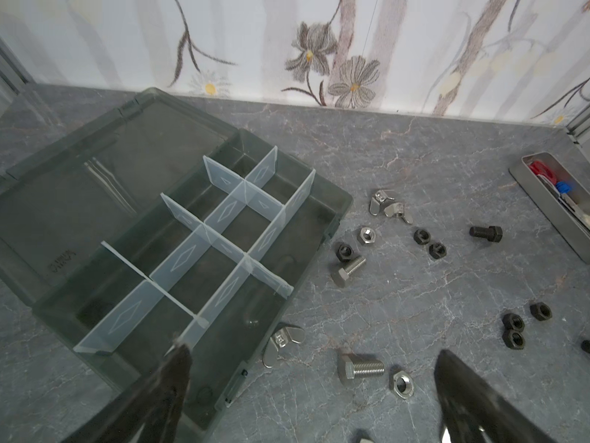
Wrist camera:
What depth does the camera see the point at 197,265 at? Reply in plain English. Its depth is about 320 millimetres.
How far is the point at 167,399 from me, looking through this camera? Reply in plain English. It's 85 millimetres away.
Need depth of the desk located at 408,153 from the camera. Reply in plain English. Somewhere near 455 millimetres.
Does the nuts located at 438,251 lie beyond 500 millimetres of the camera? nope
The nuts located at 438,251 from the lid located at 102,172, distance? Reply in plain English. Best guess: 503 millimetres.
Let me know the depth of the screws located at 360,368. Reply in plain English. Roughly 270 millimetres.
